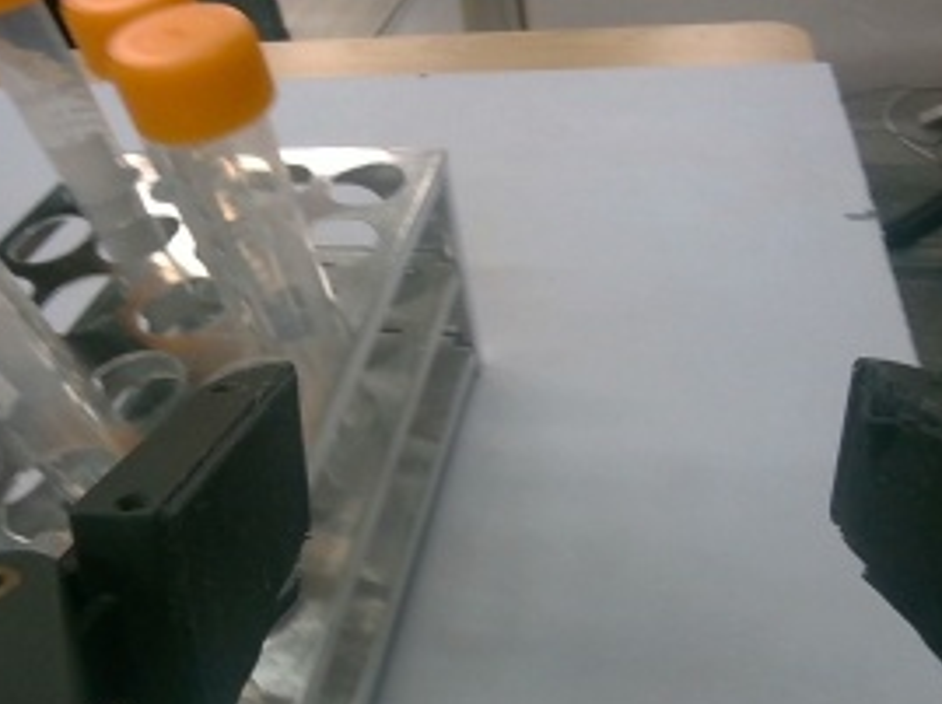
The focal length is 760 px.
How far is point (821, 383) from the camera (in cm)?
22.8
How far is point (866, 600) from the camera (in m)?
0.180
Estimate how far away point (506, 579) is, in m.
0.192
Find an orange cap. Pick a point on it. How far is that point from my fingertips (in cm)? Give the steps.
Where the fingertips would meet: at (577, 460), depth: about 11.2 cm
Orange cap: at (190, 75), depth: about 10.5 cm
Forward = object depth - fingertip depth = 10.5 - 11.2 = -0.7 cm
Right of the fingertips: about -5.4 cm
Down from the fingertips: about -5.4 cm
Total distance = sqrt(forward^2 + right^2 + down^2) = sqrt((-0.7)^2 + (-5.4)^2 + (-5.4)^2) = 7.7 cm
